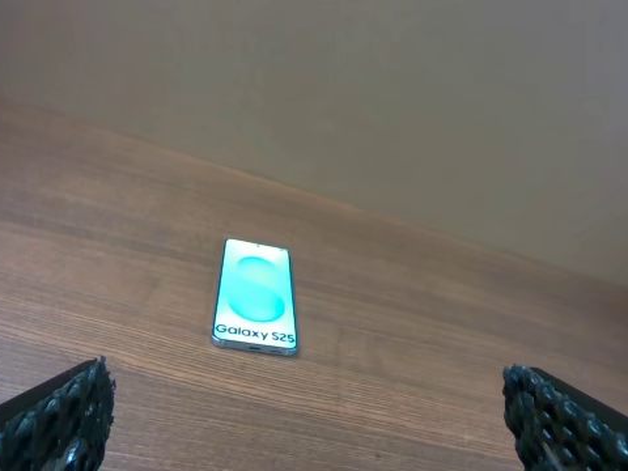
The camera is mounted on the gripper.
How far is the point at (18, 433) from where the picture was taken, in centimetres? 6.8 cm, roughly.
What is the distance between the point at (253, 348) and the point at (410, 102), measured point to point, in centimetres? roughly 39.5 cm
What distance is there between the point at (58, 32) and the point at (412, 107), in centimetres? Somewhere around 46.1 cm.
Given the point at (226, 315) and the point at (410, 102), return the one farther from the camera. the point at (410, 102)
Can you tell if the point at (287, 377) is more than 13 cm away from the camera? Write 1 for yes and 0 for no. 1
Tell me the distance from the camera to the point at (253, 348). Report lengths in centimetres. 32.6 cm.
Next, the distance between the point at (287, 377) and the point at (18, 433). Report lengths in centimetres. Around 26.0 cm.
